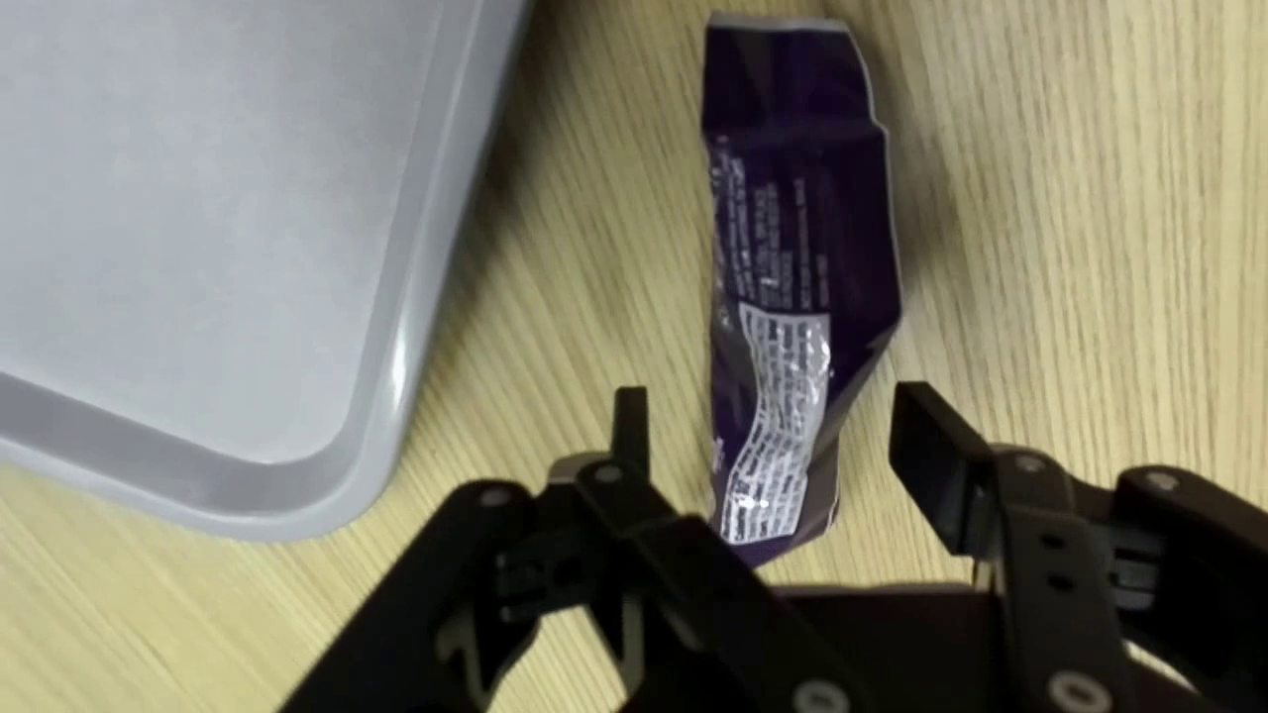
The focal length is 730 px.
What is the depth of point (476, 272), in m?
0.193
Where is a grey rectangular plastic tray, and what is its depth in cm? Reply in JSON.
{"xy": [244, 137], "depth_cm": 18.2}
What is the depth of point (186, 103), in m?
0.180
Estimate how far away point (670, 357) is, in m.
0.200
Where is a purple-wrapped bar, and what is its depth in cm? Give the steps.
Pixel: (807, 305)
Opposite edges: (713, 291), (898, 286)
Apparent size = sqrt((898 - 713)^2 + (291 - 286)^2) = 185 px
Actual size ≈ 3.8 cm
Depth = focal length * actual size / apparent size = 730 * 3.8 / 185 = 15.0 cm
